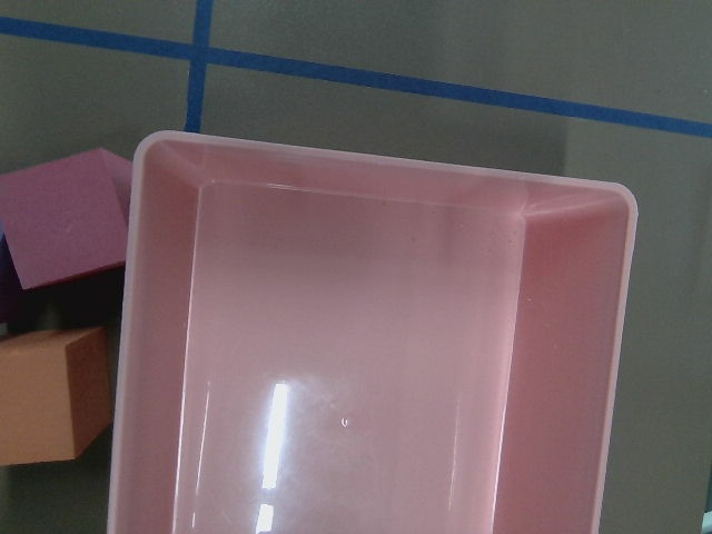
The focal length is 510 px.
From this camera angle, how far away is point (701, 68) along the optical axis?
0.373 m

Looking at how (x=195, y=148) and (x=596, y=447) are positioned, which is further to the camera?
(x=596, y=447)

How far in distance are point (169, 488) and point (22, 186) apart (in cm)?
20.3

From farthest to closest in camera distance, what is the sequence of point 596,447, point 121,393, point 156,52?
point 156,52
point 596,447
point 121,393

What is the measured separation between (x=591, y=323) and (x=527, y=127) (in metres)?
0.147

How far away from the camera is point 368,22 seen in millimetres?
341

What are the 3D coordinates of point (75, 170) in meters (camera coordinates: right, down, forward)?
(-0.148, -0.050, 0.270)

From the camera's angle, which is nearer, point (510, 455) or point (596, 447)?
point (596, 447)

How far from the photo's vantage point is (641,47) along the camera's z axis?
0.366 metres

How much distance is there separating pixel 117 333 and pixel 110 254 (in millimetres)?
82

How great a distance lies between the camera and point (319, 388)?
349mm

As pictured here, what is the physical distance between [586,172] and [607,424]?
0.180 m

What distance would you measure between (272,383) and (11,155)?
21.8cm

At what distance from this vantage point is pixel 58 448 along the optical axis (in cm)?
27.8

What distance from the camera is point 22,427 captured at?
0.275 meters

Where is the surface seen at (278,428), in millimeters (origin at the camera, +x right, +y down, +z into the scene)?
(-52, 111, 347)

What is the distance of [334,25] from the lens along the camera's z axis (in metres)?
0.338

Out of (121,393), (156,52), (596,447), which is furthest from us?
(156,52)

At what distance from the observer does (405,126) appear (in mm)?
348

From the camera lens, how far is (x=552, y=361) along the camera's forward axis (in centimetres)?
32.2

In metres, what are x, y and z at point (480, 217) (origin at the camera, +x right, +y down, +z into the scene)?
(0.086, -0.033, 0.356)

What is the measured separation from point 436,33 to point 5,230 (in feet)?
0.940

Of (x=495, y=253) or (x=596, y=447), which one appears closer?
(x=596, y=447)
